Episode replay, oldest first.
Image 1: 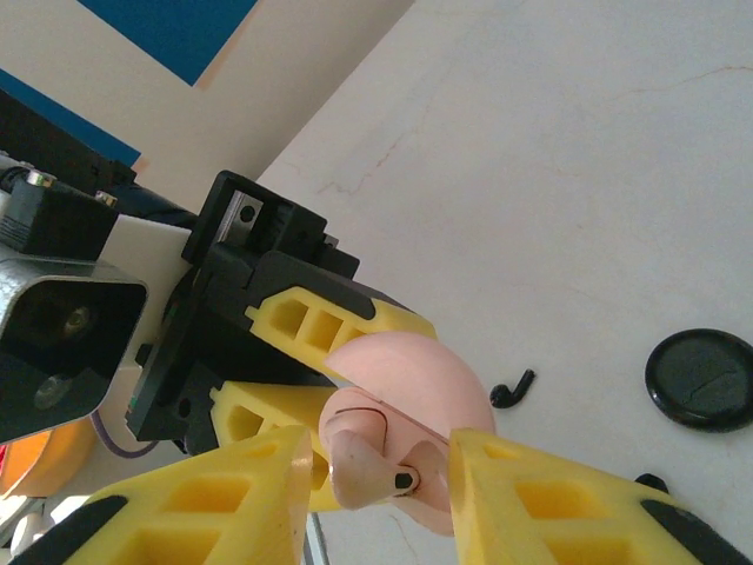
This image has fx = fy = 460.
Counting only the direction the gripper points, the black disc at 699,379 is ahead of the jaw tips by 10 centimeters.
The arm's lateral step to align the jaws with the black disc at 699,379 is 15 centimeters to the right.
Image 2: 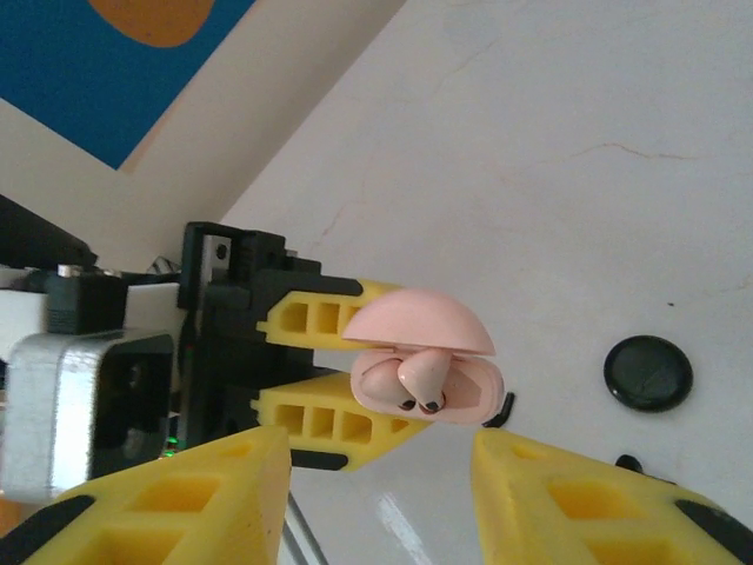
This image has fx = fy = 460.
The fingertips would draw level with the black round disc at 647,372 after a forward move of 16 centimeters.
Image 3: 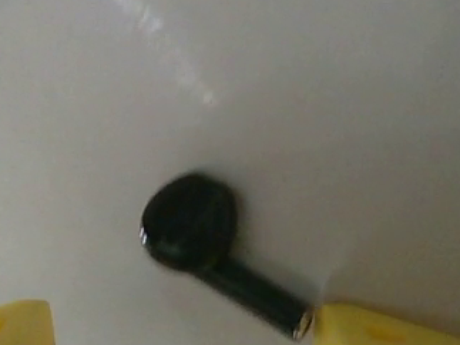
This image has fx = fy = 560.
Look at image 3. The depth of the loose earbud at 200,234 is 9 centimeters.
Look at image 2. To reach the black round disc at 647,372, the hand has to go right.
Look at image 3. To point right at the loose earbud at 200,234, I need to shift 0 centimeters to the right and 2 centimeters up.
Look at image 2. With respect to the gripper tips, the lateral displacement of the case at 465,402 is 2 centimeters to the right.
